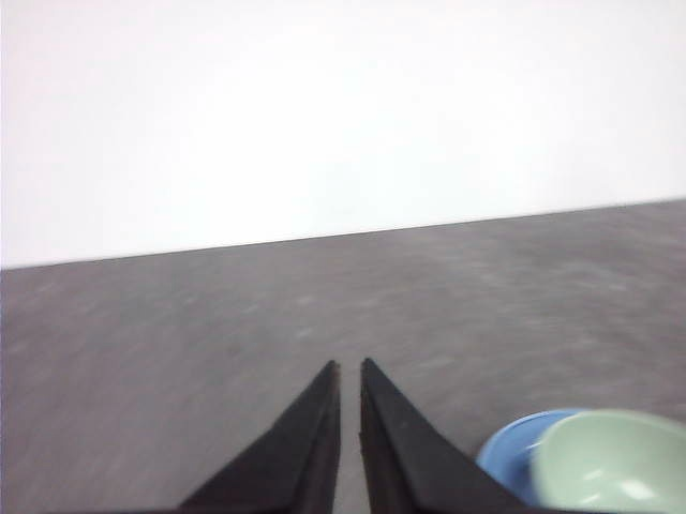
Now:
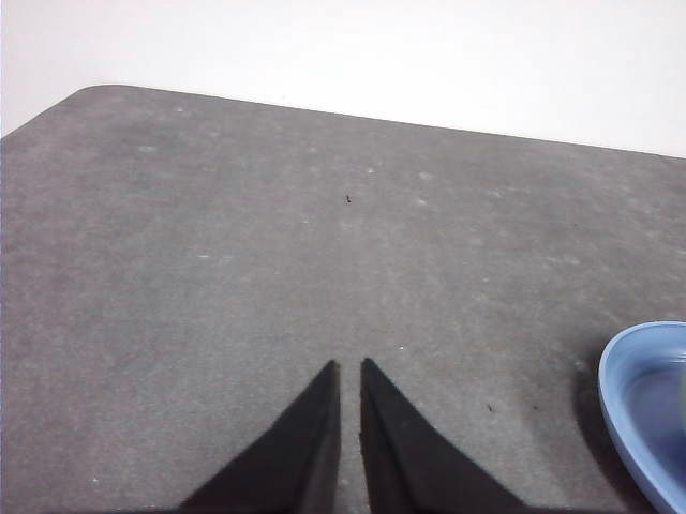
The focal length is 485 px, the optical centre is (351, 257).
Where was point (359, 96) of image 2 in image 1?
[230, 229]
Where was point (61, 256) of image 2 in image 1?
out of view
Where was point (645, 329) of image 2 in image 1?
[504, 432]
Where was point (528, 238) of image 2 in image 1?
[404, 346]
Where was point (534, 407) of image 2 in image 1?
out of view
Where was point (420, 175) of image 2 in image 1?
[299, 301]
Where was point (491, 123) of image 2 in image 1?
[357, 225]
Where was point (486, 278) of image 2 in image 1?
hidden
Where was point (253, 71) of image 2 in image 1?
[119, 229]
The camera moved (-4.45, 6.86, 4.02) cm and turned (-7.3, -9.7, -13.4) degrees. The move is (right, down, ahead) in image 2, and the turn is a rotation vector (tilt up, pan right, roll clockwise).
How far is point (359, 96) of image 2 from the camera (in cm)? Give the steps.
Same point in image 1: (230, 229)
Lens distortion: small
Without the rotation = (230, 229) rotated by (7.3, 9.7, 13.4) degrees = (329, 150)
Parallax in y = 150 - 96 = 54 px
Pixels from centre = 150 - 257 = -107 px
Depth = (focal length × move down - pixels from centre × move ahead) / parallax = (485 × 6.86 - (-107) × 4.02) / 54 = (3327.1 - (-430.14)) / 54 = 3757.24 / 54 = 69.6 cm
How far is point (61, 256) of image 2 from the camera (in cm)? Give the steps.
Same point in image 1: out of view, so can't triangulate
Depth by eye ≈ 34.0 cm
